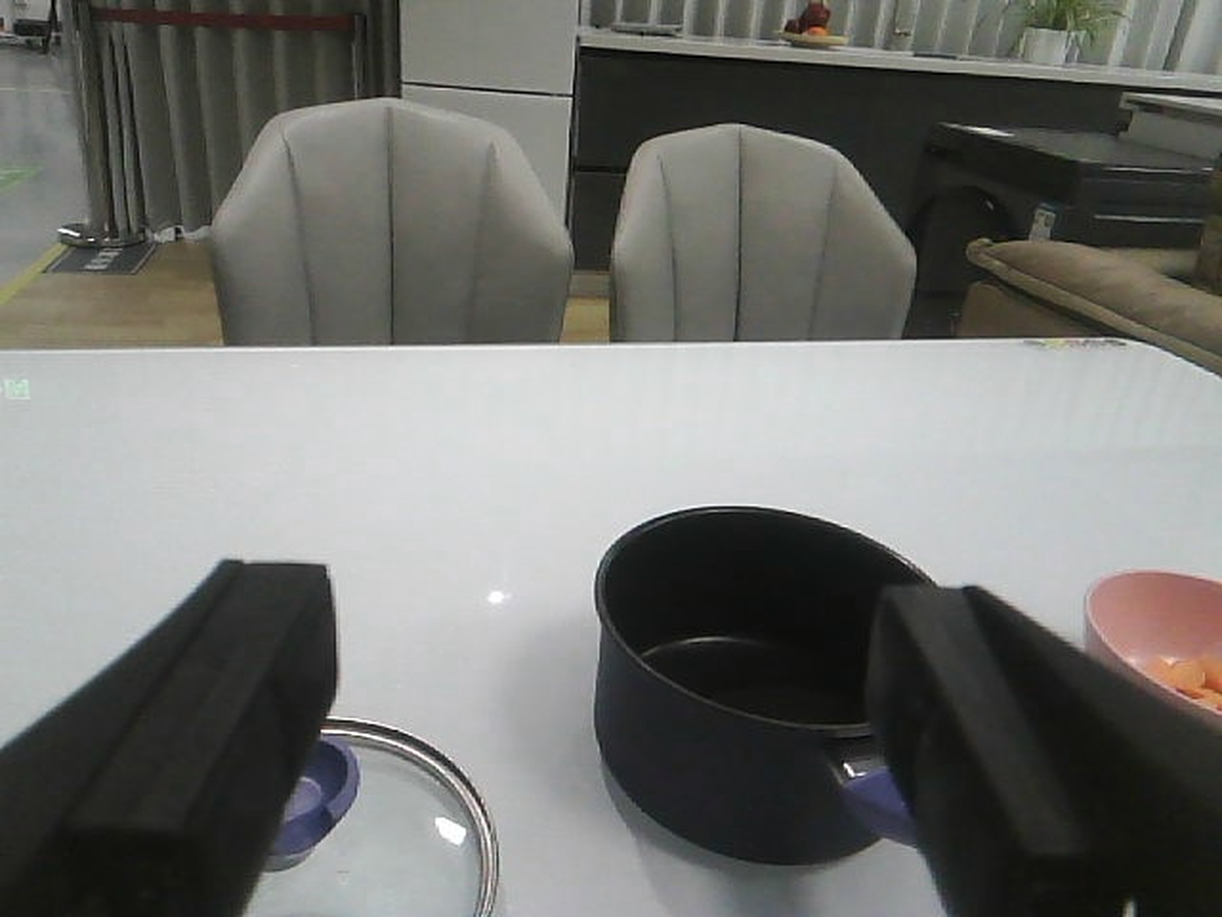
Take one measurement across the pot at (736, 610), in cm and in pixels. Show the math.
Physical size ≈ 17.3 cm
Opposite edges: (721, 852), (773, 510)
Apparent size = sqrt((773 - 721)^2 + (852 - 510)^2) = 346 px
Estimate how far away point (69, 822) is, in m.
0.067
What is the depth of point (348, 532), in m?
0.622
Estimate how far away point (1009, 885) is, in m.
0.074
